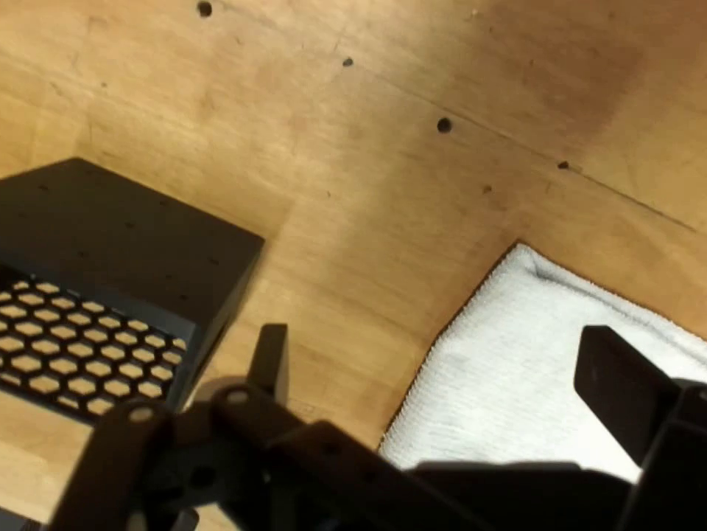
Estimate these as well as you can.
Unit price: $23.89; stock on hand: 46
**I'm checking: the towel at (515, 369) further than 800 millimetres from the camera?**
Nope.

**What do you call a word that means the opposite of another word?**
It is called an antonym.

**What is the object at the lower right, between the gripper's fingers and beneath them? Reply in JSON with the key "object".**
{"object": "white cloth"}

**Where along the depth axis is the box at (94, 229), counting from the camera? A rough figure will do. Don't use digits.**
Two hundred eighty-five millimetres.

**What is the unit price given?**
The unit price is $23.89.

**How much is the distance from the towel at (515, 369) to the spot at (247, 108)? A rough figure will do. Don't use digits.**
Two hundred fifty-one millimetres.

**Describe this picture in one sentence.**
A dark gripper is held above a wooden surface, with a folded white cloth on the right and a black object with a honeycomb mesh on the left.

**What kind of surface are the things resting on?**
They are on a light brown wooden surface with a few small holes in it.

